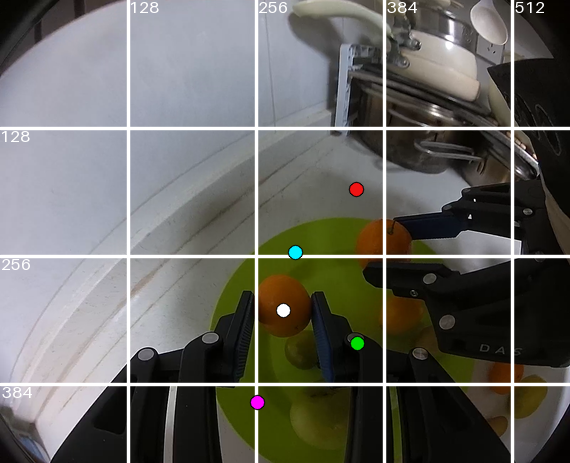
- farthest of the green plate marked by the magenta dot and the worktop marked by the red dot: the worktop
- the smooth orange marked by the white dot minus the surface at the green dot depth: 30 mm
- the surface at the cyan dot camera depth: 187 mm
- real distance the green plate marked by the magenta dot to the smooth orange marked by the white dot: 78 mm
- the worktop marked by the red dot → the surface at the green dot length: 221 mm
